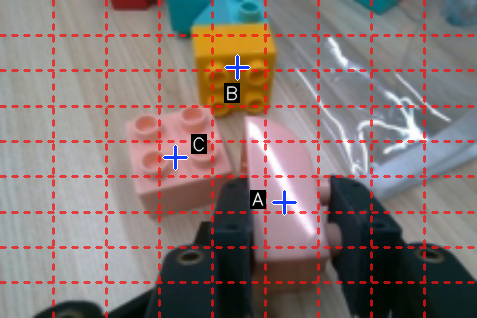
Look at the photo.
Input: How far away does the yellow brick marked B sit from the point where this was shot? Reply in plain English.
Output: 12.8 cm from the camera.
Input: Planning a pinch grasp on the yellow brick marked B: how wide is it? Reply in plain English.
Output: 3.0 cm or so.
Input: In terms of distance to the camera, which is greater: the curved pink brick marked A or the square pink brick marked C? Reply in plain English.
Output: That's the square pink brick.
